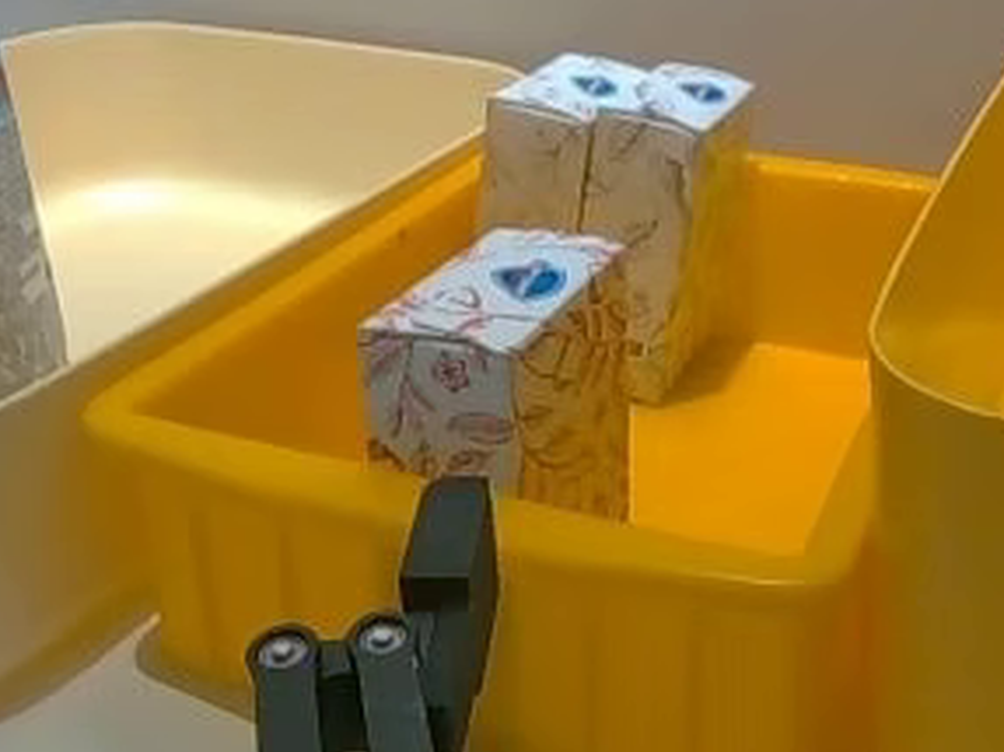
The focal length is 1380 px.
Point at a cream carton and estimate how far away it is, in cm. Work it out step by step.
Pixel: (540, 117)
Endpoints: (488, 113), (586, 159)
Size in the image = sqrt((586 - 488)**2 + (159 - 113)**2) = 108 px
Real size ~ 3.4 cm
Depth = focal length * real size / size in the image = 1380 * 3.4 / 108 = 43.4 cm
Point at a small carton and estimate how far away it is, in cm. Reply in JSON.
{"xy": [495, 362], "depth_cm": 27.6}
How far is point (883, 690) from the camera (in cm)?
27.6
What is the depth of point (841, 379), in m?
0.480
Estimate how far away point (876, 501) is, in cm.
26.0
